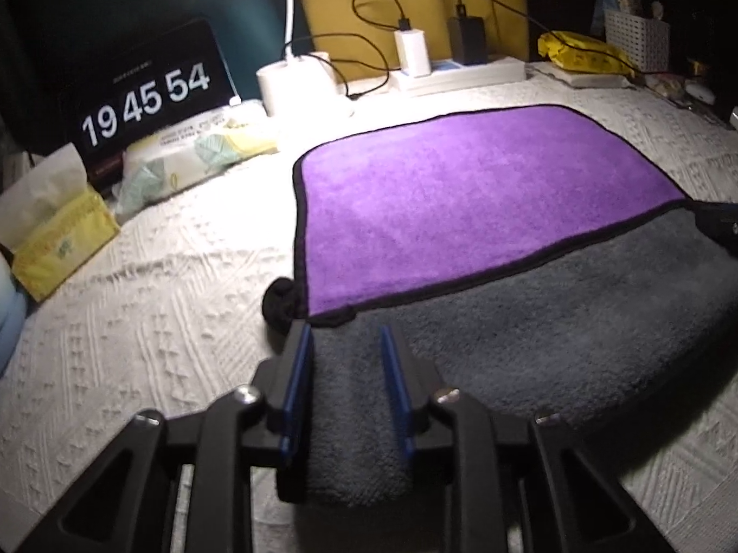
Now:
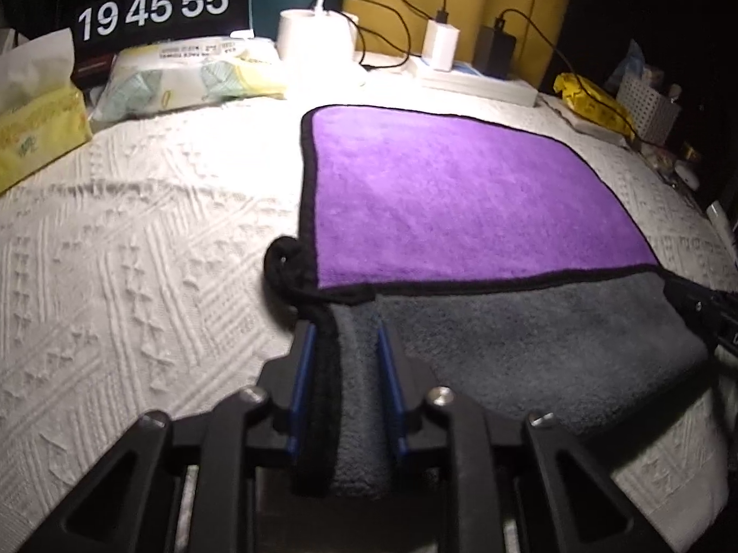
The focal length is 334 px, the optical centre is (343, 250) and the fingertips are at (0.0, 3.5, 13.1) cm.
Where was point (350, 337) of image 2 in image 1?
[331, 357]
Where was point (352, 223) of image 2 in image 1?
[339, 252]
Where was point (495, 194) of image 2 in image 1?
[485, 183]
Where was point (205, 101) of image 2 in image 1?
[208, 173]
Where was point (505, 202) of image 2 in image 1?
[497, 187]
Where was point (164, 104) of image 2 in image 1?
[174, 186]
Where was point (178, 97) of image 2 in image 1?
[183, 177]
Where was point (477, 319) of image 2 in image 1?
[464, 315]
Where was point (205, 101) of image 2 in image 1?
[208, 174]
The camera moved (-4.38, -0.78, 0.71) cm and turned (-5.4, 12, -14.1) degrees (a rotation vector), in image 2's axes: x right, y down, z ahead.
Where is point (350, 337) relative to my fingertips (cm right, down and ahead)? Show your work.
In image 1: (331, 357)
Lens distortion: small
Without the rotation = (331, 357) rotated by (5.4, -12, 14.1) degrees = (239, 312)
Shift in x = 239 - 350 = -111 px
Pixels from centre = 239 - 343 = -104 px
Depth = (focal length · move right - pixels from centre · move ahead) / shift = (334 · (-4.38) - (-104) · 0.71) / (-111) = (-1462.92 - (-73.84)) / (-111) = -1389.08 / (-111) = 12.5 cm
Right of the camera = (x - centre x) · depth / focal length = (350 - 343) · 12.5 / 334 = 0.3 cm
Down from the camera = (y - centre y) · depth / focal length = (337 - 250) · 12.5 / 334 = 3.3 cm
Offset = (right, down, depth) - fingertips = (0.3, 3.3, 12.5) - (0.0, 3.5, 13.1) = (0.3, -0.2, -0.6) cm
Would the fingertips close on that exact spot? yes
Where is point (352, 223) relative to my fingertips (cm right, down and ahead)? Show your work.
In image 1: (339, 252)
Lens distortion: small
Without the rotation = (339, 252) rotated by (5.4, -12, 14.1) degrees = (272, 210)
Shift in x = 272 - 352 = -80 px
Pixels from centre = 272 - 343 = -71 px
Depth = (focal length · move right - pixels from centre · move ahead) / shift = (334 · (-4.38) - (-71) · 0.71) / (-80) = (-1462.92 - (-50.41)) / (-80) = -1412.51 / (-80) = 17.7 cm
Right of the camera = (x - centre x) · depth / focal length = (352 - 343) · 17.7 / 334 = 0.5 cm
Down from the camera = (y - centre y) · depth / focal length = (223 - 250) · 17.7 / 334 = -1.4 cm
Offset = (right, down, depth) - fingertips = (0.5, -1.4, 17.7) - (0.0, 3.5, 13.1) = (0.5, -4.9, 4.6) cm
Would the fingertips close on that exact spot? no
